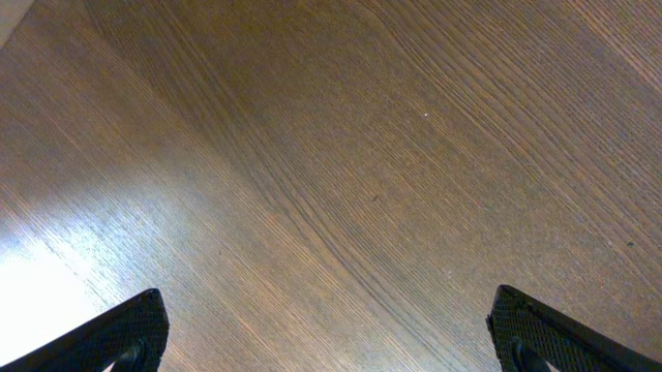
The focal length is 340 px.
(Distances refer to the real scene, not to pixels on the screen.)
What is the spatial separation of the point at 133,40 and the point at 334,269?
28.0cm

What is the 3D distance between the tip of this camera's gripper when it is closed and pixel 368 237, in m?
0.20

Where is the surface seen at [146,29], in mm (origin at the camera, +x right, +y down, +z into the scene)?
(-171, -145, 306)

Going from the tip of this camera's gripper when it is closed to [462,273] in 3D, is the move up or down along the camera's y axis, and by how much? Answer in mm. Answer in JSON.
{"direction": "down", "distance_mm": 39}

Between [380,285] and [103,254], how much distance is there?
0.27m

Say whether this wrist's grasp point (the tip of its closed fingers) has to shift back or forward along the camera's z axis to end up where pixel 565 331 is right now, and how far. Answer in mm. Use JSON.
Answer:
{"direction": "back", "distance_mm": 28}

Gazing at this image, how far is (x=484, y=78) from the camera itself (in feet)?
0.88

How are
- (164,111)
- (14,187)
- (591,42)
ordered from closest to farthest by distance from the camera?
(591,42) → (164,111) → (14,187)

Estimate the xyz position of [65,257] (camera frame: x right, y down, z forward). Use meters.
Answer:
(-0.273, 0.073, 0.340)

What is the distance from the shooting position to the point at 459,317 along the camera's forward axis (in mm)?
285

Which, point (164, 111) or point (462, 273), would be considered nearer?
point (462, 273)

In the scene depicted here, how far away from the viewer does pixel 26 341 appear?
356 mm

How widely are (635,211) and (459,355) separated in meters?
0.18

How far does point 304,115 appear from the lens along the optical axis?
0.29m

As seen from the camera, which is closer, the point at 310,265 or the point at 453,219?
the point at 453,219

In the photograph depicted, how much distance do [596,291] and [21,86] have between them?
0.56 m

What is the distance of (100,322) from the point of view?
0.236 feet

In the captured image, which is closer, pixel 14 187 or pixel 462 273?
pixel 462 273

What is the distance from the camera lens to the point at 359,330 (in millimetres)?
299

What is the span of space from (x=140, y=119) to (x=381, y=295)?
275 millimetres

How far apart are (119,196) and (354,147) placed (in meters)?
0.23

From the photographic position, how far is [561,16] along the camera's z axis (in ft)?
0.84

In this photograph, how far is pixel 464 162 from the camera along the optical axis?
0.27 metres

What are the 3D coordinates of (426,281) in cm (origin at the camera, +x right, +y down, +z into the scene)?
(8.0, 8.1, 28.7)

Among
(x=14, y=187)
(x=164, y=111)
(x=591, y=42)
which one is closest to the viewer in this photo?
(x=591, y=42)

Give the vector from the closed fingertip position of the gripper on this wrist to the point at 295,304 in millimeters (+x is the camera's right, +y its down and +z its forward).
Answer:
(-33, 74, 211)

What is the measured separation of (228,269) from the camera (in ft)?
1.03
